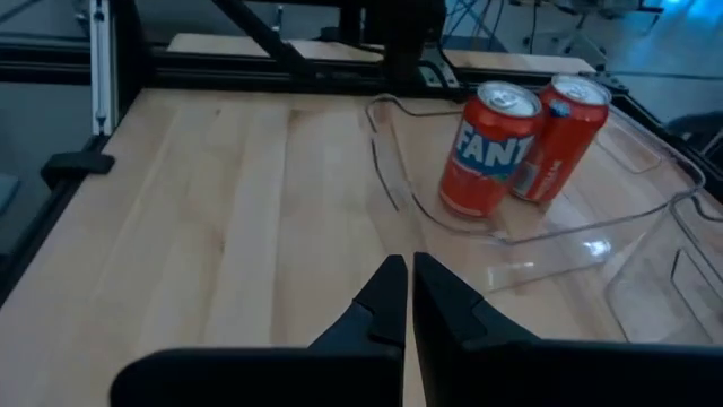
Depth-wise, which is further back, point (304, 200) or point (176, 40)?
point (176, 40)
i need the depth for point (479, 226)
37.6 cm
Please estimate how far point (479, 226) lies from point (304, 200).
18.1 cm
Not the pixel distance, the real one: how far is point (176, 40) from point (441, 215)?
50.6 cm
